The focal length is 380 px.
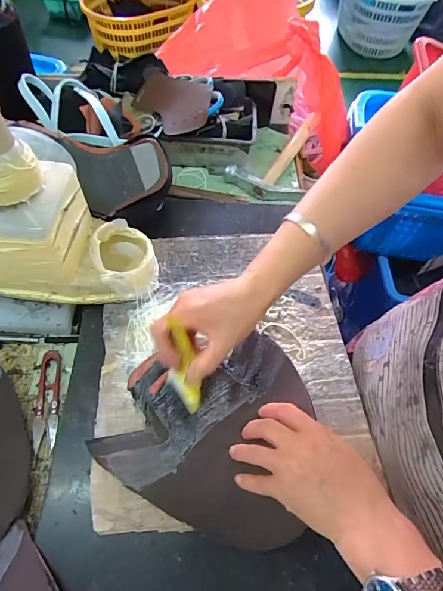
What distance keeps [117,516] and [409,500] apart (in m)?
0.26

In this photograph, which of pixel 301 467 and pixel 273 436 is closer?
pixel 301 467

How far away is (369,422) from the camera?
0.40m

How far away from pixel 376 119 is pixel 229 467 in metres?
0.33

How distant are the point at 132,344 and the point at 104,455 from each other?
12.1cm

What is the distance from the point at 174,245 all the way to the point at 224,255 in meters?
0.07

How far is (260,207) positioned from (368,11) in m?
2.42

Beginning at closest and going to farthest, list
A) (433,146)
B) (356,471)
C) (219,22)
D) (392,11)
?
(356,471), (433,146), (219,22), (392,11)

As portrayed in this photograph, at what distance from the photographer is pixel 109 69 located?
61.0 cm

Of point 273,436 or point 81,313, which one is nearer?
point 273,436

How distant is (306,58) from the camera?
2.309ft

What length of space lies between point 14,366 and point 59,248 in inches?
6.42

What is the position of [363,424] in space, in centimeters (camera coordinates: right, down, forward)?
(14.3, 13.3, 39.6)

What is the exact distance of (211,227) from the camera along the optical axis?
0.55 meters

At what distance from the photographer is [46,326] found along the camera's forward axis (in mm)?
440

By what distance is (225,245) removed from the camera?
0.51 meters

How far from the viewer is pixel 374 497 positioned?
0.28 metres

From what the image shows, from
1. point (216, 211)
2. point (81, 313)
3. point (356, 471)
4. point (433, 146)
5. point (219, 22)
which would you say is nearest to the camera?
point (356, 471)

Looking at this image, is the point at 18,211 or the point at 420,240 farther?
the point at 420,240

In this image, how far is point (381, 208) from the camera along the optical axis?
0.36m

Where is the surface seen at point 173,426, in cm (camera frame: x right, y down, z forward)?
(-4.8, 13.2, 37.0)

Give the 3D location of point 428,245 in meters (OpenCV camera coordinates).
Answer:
(0.427, -0.101, 0.840)

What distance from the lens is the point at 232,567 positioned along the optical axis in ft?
1.06
